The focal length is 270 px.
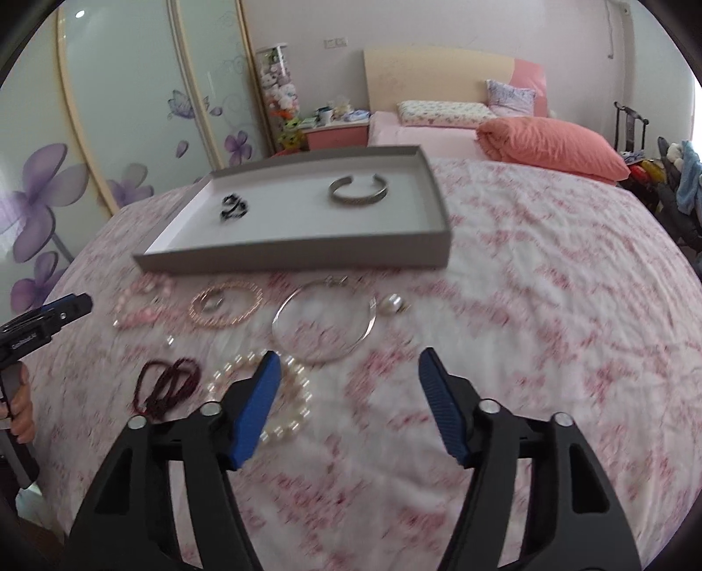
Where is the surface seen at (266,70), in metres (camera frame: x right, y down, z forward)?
(-0.617, -1.573, 1.450)

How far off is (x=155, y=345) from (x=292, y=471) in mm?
158

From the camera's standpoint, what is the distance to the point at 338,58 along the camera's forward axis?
150.6cm

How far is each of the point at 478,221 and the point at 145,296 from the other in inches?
13.87

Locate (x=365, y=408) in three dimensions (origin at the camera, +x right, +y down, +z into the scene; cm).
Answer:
(0.8, 6.7, 13.7)

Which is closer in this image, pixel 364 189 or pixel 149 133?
pixel 364 189

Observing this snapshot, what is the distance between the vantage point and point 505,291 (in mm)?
176

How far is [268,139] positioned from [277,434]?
236.7 cm

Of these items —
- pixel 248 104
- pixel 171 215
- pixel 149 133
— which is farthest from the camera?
pixel 248 104

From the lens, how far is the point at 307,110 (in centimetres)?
184.3

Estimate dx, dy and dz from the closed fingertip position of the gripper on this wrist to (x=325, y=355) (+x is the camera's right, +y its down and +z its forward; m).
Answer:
(-0.016, 0.007, 0.034)

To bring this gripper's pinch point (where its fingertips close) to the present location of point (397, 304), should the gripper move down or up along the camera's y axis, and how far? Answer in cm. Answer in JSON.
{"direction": "up", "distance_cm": 2.4}

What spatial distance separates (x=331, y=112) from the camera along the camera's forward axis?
168.1 centimetres

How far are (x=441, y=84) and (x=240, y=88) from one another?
1472 mm

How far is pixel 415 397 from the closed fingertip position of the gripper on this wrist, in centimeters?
4.3

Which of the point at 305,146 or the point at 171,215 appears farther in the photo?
the point at 305,146

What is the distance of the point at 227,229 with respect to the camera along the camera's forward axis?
0.932 ft

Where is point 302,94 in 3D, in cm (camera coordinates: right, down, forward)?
(-38.2, -151.2, 174.1)

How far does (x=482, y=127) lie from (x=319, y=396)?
4.952 ft

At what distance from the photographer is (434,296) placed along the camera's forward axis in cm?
18.4

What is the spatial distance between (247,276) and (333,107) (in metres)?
2.06

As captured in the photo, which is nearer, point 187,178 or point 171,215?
point 171,215

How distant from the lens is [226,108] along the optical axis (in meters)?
1.36

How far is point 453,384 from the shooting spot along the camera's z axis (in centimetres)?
8.5

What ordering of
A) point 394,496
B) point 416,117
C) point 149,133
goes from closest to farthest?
point 394,496
point 149,133
point 416,117

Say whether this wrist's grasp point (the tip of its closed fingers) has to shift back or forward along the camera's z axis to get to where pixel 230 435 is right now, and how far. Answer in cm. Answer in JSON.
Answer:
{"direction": "back", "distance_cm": 6.5}

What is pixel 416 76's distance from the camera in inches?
59.10
